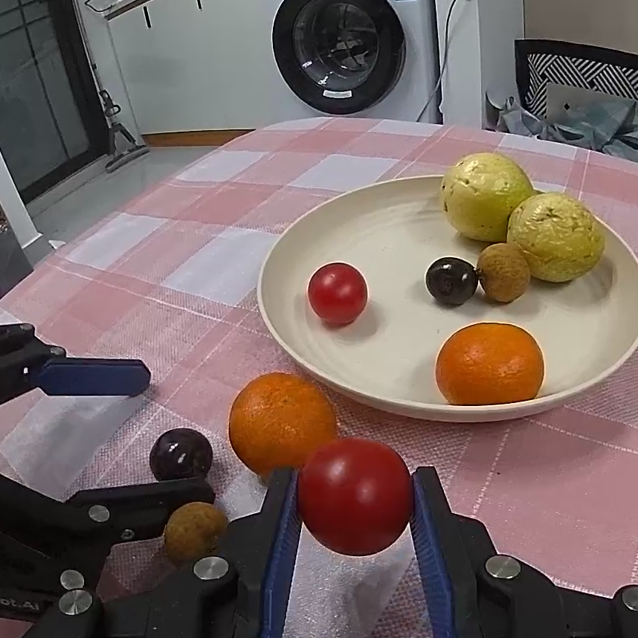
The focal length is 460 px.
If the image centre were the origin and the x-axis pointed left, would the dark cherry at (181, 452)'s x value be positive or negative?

Positive

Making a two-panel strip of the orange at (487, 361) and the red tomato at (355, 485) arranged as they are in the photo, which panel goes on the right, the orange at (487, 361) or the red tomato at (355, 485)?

The orange

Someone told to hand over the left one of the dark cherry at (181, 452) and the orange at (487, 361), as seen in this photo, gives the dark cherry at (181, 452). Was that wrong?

No

